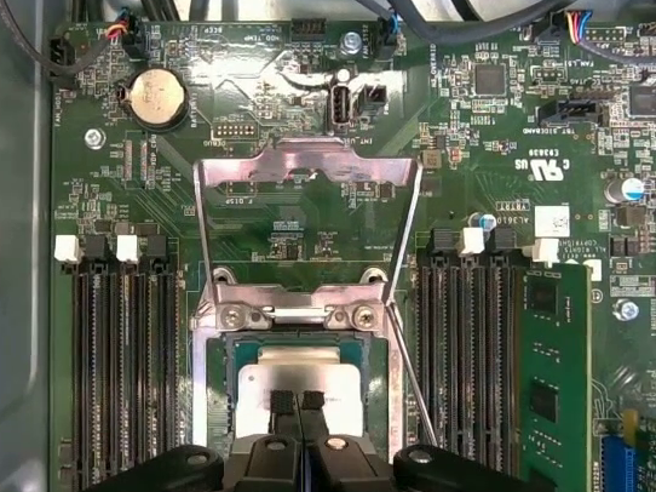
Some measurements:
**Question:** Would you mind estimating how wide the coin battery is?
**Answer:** approximately 23 mm

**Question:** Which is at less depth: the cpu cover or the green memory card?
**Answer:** the cpu cover

